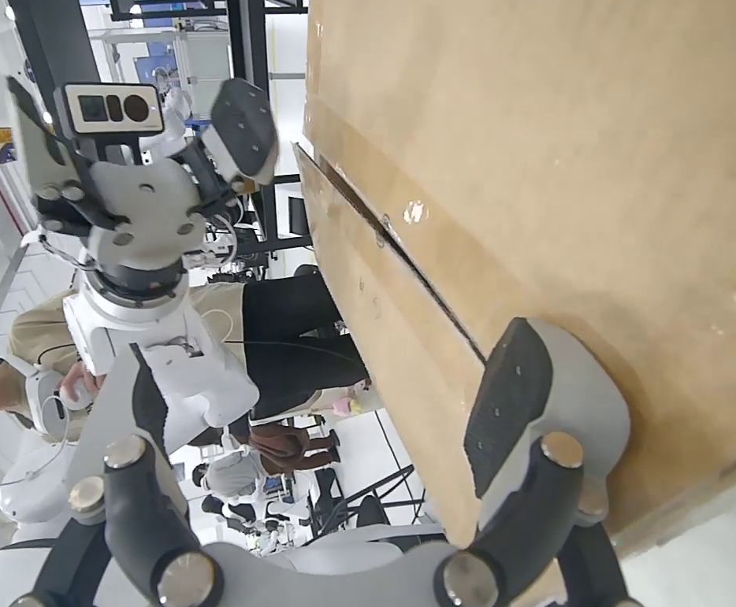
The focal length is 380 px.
- which is nearer, the point at x=442, y=53 or the point at x=620, y=257
A) the point at x=620, y=257 B) the point at x=442, y=53
- A
- camera to the point at x=479, y=209 distance pls
A) 0.115 meters B) 0.171 meters
- A
- Which is farther away in this picture, the point at x=677, y=601 or the point at x=457, y=301?
A) the point at x=457, y=301 B) the point at x=677, y=601
- B
- I'm trying to figure out if the point at x=42, y=78 or the point at x=693, y=495 is closer to the camera. Which?
A) the point at x=693, y=495 B) the point at x=42, y=78
- A
- Roughly how far is the point at x=620, y=257 from the point at x=479, y=209 in the actual scene?
A) 0.096 meters B) 0.046 meters C) 0.066 meters D) 0.031 meters
- B
